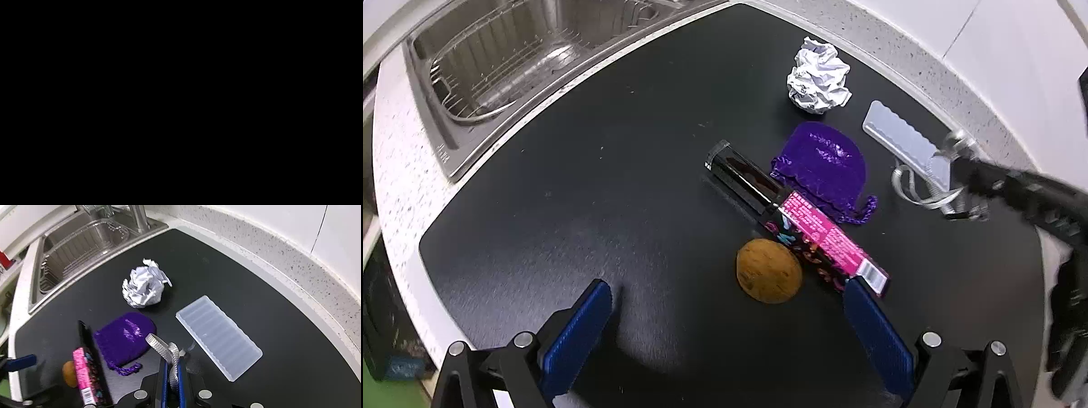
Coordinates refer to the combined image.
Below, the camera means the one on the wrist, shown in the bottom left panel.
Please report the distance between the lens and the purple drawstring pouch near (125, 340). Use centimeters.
Approximately 20.1 cm.
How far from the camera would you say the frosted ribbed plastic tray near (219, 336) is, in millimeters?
About 183 mm.
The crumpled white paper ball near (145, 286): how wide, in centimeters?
6.4 cm or so.
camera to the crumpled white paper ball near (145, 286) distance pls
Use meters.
Close to 0.199 m.
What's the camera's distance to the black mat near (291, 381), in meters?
The camera is 0.148 m from the black mat near (291, 381).
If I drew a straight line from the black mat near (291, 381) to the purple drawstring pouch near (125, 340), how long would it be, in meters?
Somewhere around 0.212 m.
